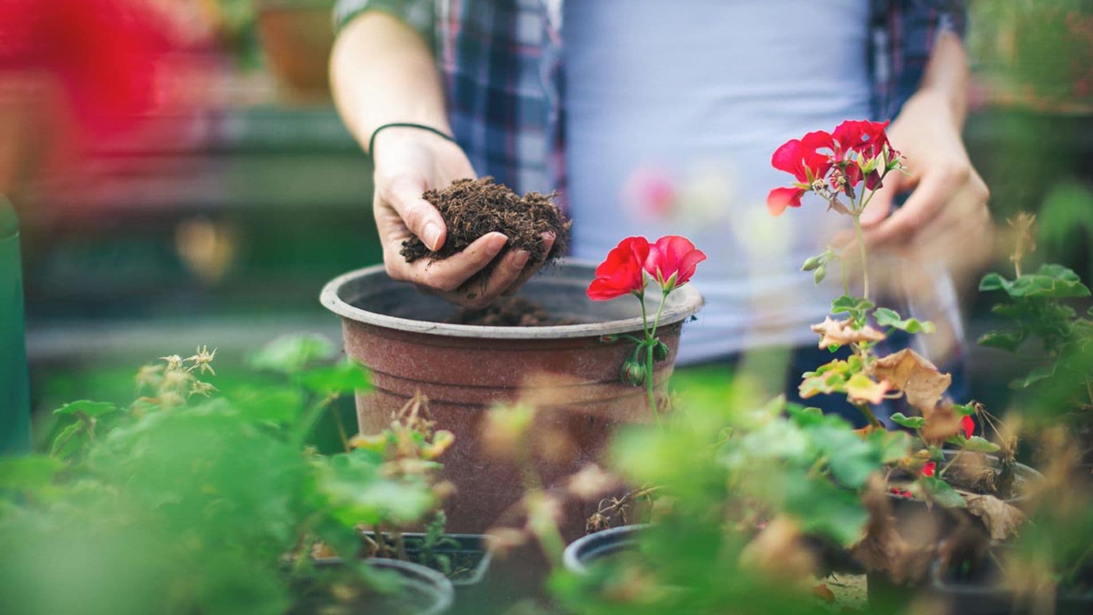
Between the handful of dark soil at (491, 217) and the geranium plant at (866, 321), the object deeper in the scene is the handful of dark soil.
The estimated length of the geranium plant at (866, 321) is 25.2 cm.
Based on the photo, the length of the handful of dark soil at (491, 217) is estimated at 12.9 cm.
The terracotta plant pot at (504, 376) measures 22.9 cm across.
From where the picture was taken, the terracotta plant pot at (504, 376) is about 91.2 cm away.
